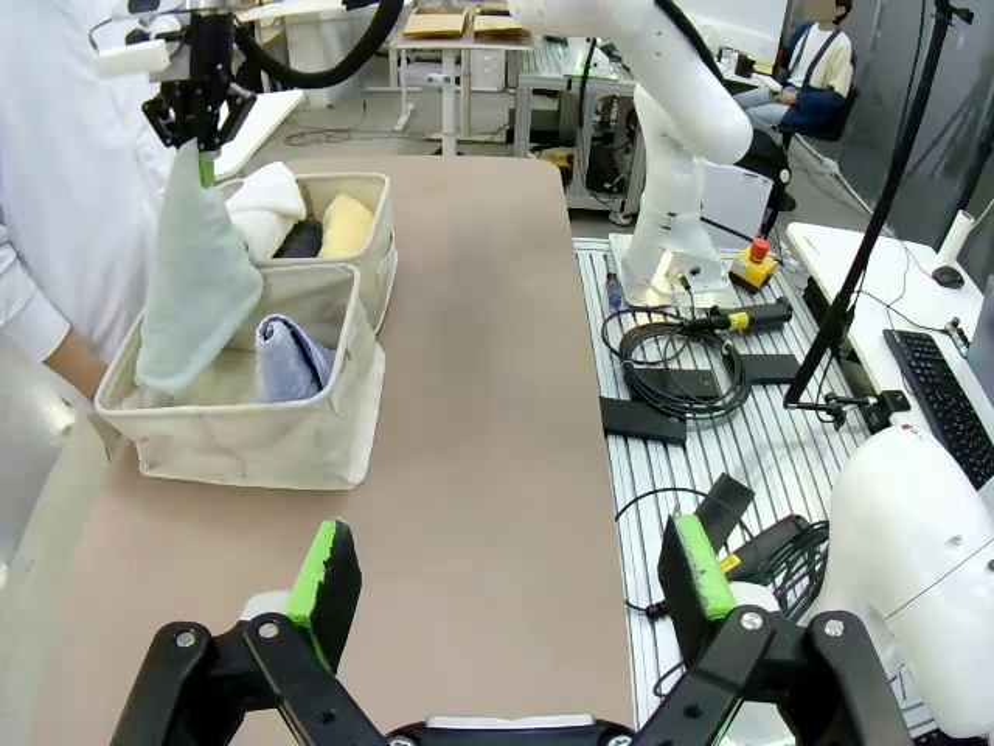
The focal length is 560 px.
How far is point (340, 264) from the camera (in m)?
0.622
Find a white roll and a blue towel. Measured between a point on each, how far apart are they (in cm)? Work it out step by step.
White roll: at (965, 224), depth ≈ 98.9 cm
Blue towel: at (295, 366), depth ≈ 47.5 cm
Offset in the image plane ≈ 137.4 cm
Depth offset = 98.9 - 47.5 = 51.4 cm
Distance = √(offset in the image plane² + depth offset²) = √(137.4² + 51.4²) = 146.7 cm
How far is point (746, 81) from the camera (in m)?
2.097
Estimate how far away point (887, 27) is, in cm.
233.7
